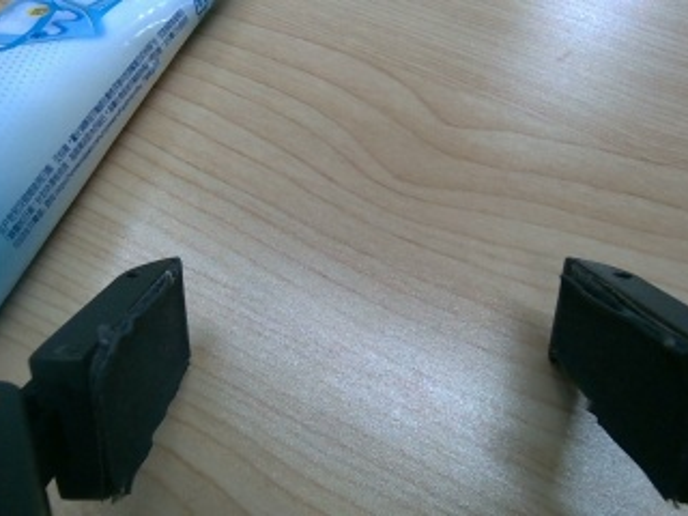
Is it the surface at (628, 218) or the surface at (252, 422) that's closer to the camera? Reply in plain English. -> Comparing how far the surface at (628, 218) and the surface at (252, 422) are from the camera, the nearer is the surface at (252, 422).
